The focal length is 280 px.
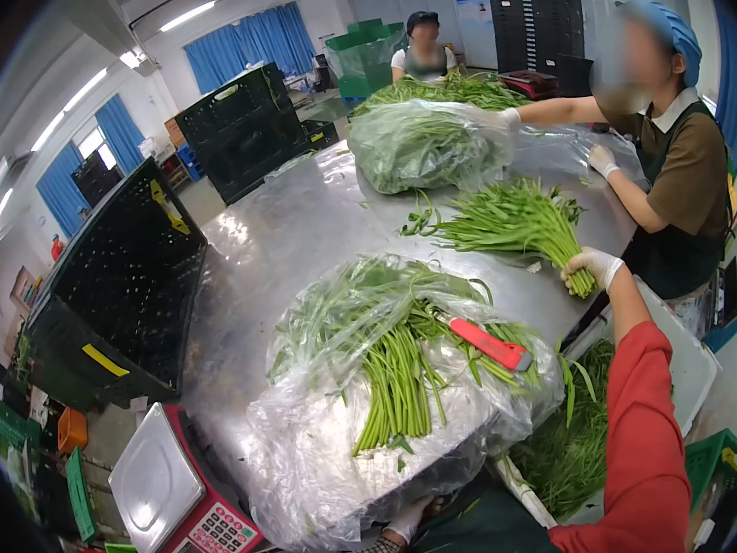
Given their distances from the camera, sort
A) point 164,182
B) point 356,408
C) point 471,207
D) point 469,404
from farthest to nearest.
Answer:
1. point 164,182
2. point 471,207
3. point 356,408
4. point 469,404

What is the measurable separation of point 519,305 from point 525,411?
0.192 m

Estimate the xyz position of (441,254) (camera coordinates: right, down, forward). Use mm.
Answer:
(148, -45, 559)

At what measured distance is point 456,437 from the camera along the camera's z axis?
1.098ft

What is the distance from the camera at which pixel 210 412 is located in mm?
472

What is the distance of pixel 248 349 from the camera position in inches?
21.16

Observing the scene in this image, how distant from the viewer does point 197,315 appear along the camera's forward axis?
0.673m

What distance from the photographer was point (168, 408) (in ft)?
1.318

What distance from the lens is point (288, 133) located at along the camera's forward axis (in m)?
1.363

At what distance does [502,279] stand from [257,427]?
502 millimetres

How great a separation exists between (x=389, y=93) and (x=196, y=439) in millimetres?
1125

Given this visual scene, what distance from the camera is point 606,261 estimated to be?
32.4 centimetres

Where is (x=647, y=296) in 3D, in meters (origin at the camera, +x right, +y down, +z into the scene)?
(0.778, 0.054, 0.494)

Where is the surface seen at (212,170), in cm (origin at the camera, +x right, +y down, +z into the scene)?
(-86.3, -57.3, 129.6)

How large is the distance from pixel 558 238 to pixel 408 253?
0.301 meters

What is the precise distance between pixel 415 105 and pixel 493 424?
0.770m

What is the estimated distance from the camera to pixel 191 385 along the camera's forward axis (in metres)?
0.523

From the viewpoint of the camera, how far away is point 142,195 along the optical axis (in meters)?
0.707

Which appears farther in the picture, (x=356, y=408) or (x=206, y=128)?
(x=206, y=128)

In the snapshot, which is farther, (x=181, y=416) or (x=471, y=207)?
(x=471, y=207)

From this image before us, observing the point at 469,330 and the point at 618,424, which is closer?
the point at 618,424

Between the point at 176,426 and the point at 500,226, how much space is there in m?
0.732

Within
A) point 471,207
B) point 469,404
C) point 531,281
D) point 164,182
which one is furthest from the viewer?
point 164,182
